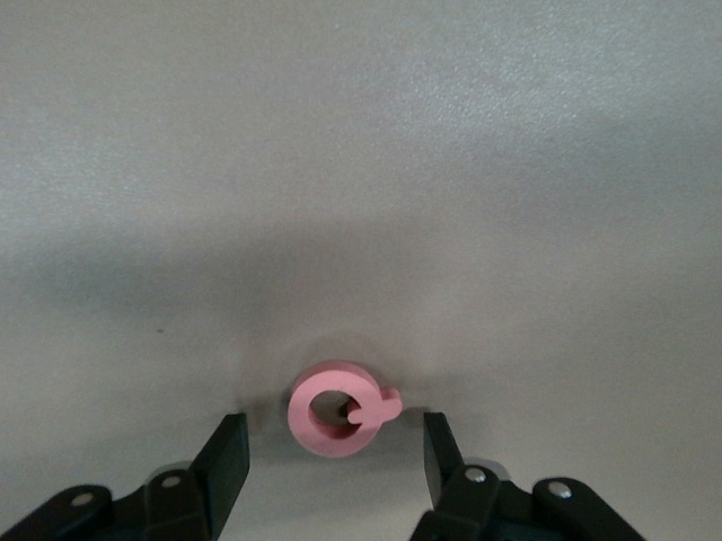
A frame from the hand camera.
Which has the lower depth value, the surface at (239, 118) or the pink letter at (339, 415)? surface at (239, 118)
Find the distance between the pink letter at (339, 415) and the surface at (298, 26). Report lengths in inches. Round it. 5
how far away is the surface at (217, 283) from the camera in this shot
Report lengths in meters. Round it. 0.15
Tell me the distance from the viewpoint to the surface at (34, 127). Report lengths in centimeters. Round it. 13
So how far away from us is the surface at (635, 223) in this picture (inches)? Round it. 6
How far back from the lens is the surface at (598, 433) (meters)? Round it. 0.16
